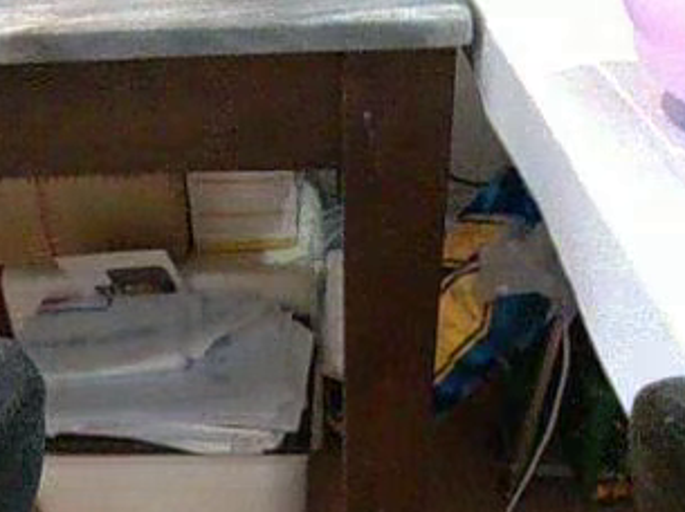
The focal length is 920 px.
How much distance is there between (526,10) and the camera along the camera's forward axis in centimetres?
49.0

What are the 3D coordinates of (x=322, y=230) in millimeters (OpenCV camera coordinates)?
(-25, -29, 1103)

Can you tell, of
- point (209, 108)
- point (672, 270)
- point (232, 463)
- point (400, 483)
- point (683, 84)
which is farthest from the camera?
point (232, 463)

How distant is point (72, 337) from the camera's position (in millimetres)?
973

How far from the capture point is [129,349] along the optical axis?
3.129 ft

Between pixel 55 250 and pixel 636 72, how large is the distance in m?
0.80

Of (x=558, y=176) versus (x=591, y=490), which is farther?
(x=591, y=490)

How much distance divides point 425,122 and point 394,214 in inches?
2.36

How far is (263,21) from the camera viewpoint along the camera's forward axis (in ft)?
1.55

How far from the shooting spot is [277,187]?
3.466 feet

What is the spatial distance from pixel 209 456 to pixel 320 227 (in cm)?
32.5

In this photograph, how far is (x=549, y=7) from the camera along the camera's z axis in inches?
19.37

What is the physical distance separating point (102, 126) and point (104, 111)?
0.01m

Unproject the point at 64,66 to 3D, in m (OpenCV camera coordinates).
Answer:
(-0.148, -0.100, 0.486)

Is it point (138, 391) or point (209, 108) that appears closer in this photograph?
point (209, 108)

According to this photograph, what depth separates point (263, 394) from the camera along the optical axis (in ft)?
3.01

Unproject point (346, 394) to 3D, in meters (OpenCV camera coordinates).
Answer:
(0.003, 0.095, 0.623)

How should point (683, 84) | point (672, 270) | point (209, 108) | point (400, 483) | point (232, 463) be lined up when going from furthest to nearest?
1. point (232, 463)
2. point (400, 483)
3. point (209, 108)
4. point (683, 84)
5. point (672, 270)

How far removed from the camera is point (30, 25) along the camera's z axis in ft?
1.55

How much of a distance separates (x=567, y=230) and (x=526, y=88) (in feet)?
0.31

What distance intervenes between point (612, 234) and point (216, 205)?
82.1cm

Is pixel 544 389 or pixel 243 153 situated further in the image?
pixel 544 389

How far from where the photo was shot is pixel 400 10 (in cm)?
48.4
